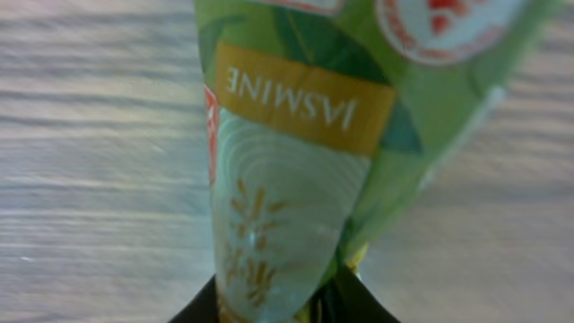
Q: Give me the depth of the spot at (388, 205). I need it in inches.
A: Roughly 4.5 in from the viewpoint.
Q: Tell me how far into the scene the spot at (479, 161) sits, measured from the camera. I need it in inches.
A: It's about 4.1 in away.
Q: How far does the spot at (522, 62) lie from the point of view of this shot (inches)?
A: Maybe 3.4 in.
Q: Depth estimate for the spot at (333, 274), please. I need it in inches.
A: 2.9 in.
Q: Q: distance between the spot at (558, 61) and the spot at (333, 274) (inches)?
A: It comes to 3.6 in.
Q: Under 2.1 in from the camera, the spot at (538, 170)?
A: No
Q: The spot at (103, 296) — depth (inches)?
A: I'd estimate 6.2 in.
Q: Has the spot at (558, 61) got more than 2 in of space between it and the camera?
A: Yes
